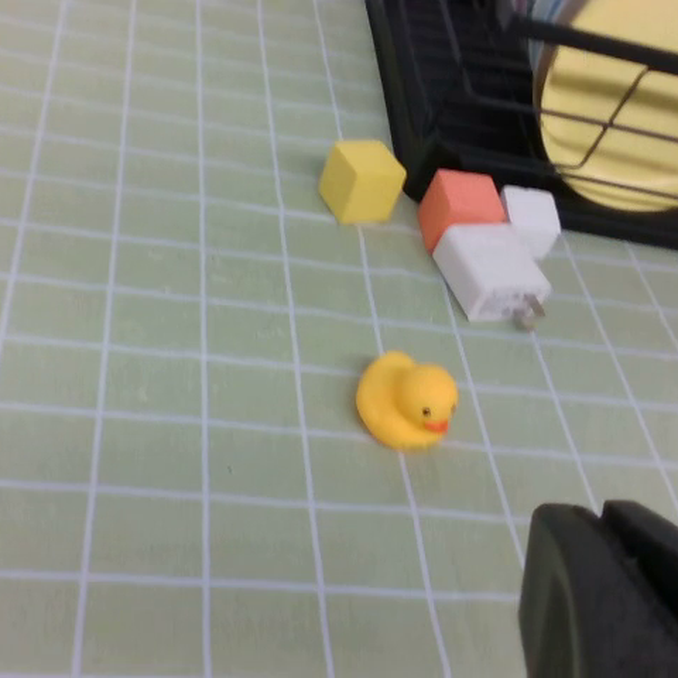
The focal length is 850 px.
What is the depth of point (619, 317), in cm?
52.0
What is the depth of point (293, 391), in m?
0.413
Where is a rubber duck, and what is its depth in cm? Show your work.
Location: (407, 403)
Edges: (389, 445), (418, 363)
Size in the image = sqrt((418 - 389)**2 + (445 - 363)**2) = 87 px
Real size ~ 4.1 cm
Depth = focal length * real size / size in the image = 850 * 4.1 / 87 = 40.1 cm
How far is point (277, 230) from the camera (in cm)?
48.9
